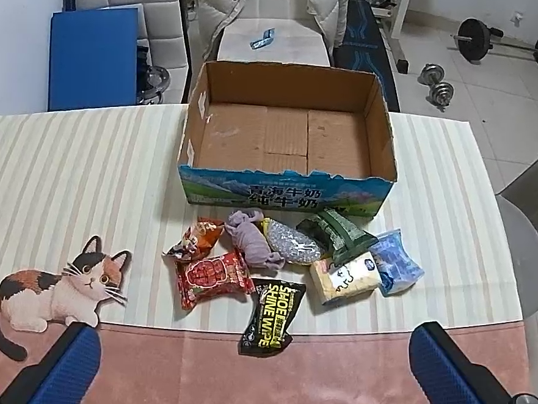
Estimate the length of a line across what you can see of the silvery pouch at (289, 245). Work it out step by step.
Real size ≈ 9.9 cm
Edges: (260, 229), (317, 260)
Size in pixels = √((317 − 260)² + (260 − 229)²) = 65 px
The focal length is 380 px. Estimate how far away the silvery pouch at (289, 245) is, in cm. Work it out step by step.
Distance = focal length × real size ÷ size in pixels = 380 × 9.9 ÷ 65 = 57.9 cm
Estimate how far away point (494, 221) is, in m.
0.626
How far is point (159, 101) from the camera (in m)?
1.169
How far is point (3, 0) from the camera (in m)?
0.685
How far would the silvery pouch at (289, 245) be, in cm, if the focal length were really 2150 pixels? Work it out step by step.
Distance = focal length × real size ÷ size in pixels = 2150 × 9.9 ÷ 65 = 327.5 cm
